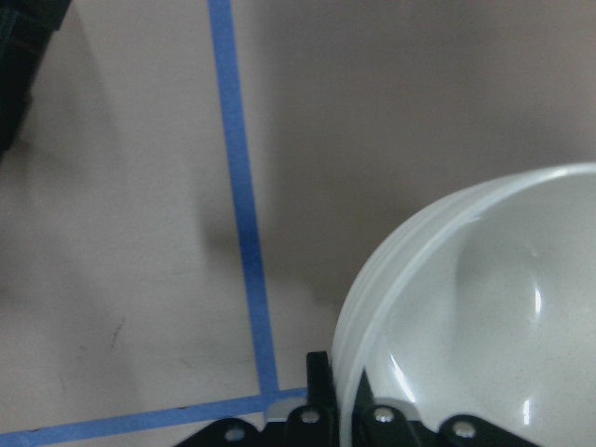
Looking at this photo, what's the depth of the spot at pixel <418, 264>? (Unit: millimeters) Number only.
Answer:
148
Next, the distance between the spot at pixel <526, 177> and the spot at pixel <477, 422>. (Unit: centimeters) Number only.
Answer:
9.1
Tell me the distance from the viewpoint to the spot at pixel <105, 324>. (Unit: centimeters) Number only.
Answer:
22.2
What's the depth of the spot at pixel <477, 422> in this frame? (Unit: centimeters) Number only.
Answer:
10.7
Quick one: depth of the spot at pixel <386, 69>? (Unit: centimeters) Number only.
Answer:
20.6
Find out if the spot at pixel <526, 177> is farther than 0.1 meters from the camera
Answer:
Yes.
